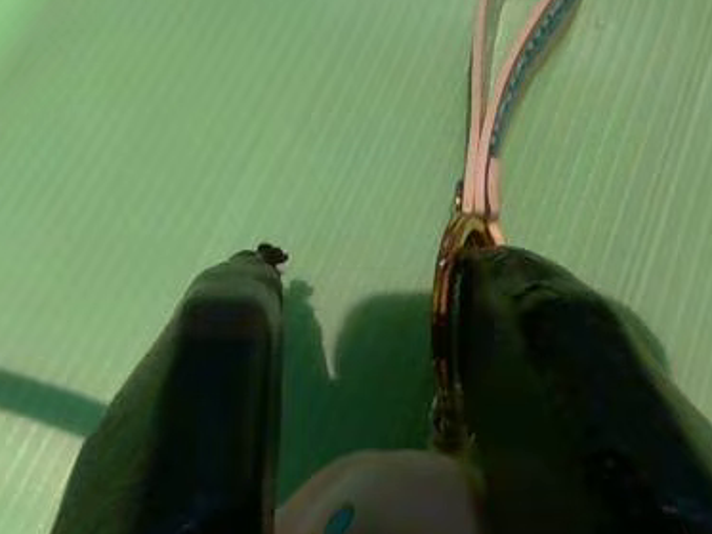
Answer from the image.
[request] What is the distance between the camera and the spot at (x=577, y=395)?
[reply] 7.0 cm
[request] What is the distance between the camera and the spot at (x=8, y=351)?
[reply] 11.8 cm
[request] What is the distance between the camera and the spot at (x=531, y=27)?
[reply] 12.0 cm
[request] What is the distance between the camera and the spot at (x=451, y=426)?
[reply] 10.2 cm
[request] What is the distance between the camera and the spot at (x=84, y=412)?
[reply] 11.4 cm
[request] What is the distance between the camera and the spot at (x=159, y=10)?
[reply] 13.7 cm
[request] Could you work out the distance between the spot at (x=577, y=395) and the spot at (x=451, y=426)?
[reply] 3.4 cm
